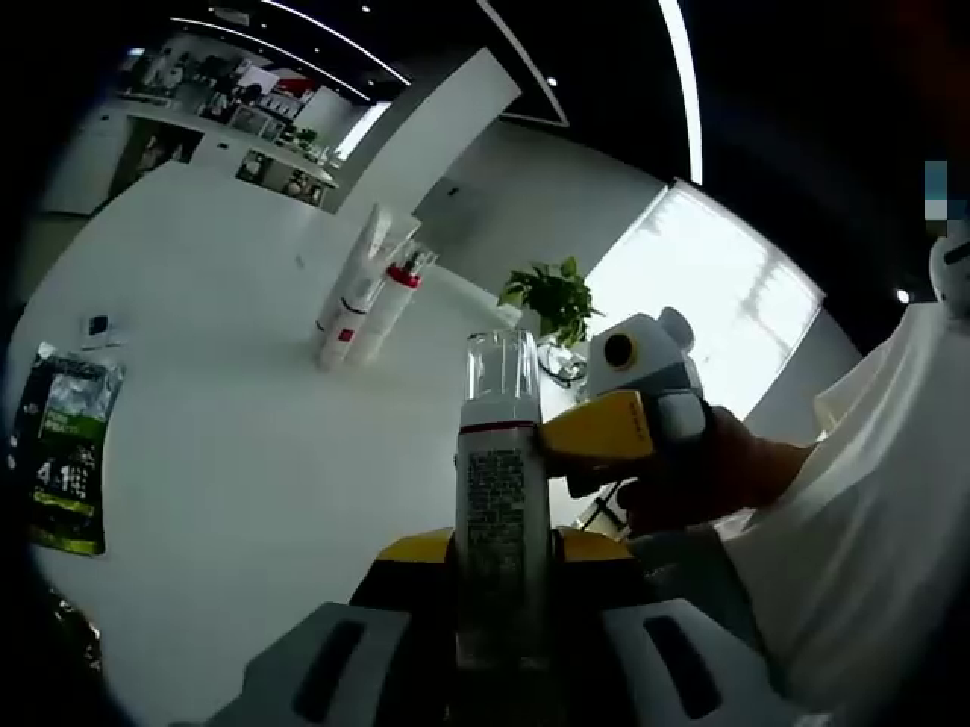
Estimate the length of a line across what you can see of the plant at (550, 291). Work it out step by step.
Physical span ~ 31.9 cm
Edge pixels: (522, 271), (587, 319)
Apparent span = sqrt((587 - 522)**2 + (319 - 271)**2) = 81 px
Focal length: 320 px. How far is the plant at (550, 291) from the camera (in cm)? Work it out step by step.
Distance = focal length * physical span / apparent span = 320 * 31.9 / 81 = 126.0 cm
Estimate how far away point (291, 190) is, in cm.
303.3
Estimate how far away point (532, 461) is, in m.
0.10
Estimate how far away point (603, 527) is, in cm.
197.7
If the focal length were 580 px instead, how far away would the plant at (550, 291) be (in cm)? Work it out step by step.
Distance = focal length * physical span / apparent span = 580 * 31.9 / 81 = 228.4 cm
